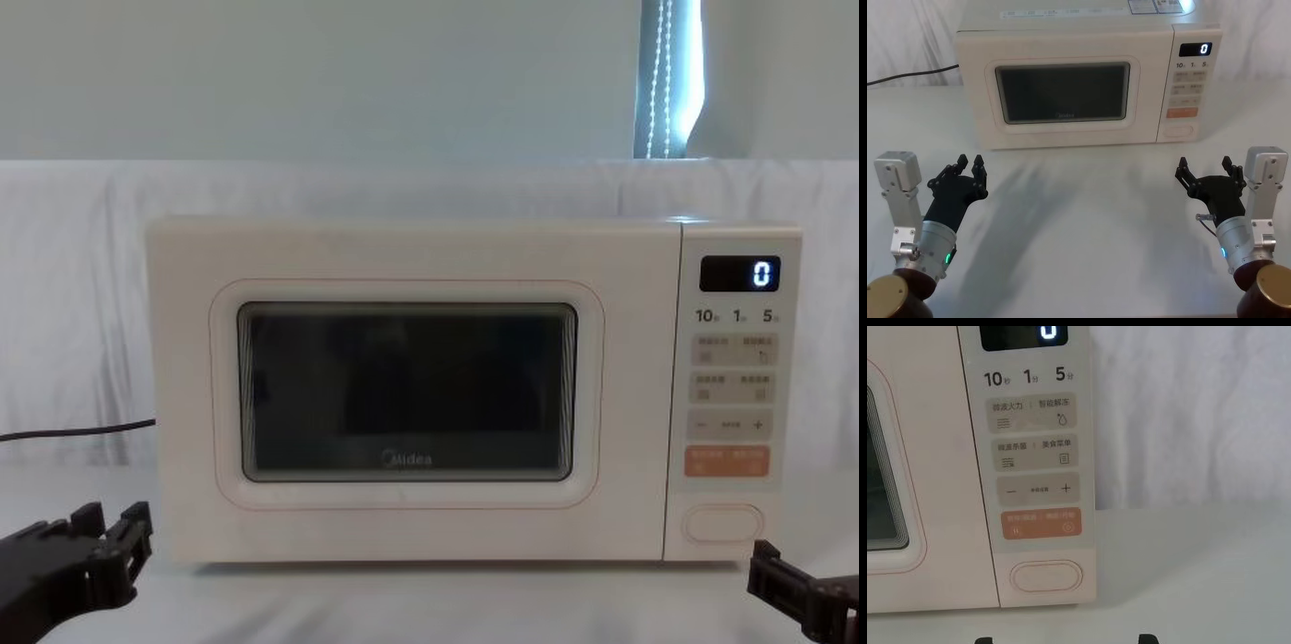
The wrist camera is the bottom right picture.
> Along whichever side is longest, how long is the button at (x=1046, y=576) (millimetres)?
~57 mm
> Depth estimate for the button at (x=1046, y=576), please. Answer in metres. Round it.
~0.29 m
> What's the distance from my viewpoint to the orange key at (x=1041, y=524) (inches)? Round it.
~11 in
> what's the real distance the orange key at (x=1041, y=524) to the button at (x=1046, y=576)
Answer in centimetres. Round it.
~5 cm
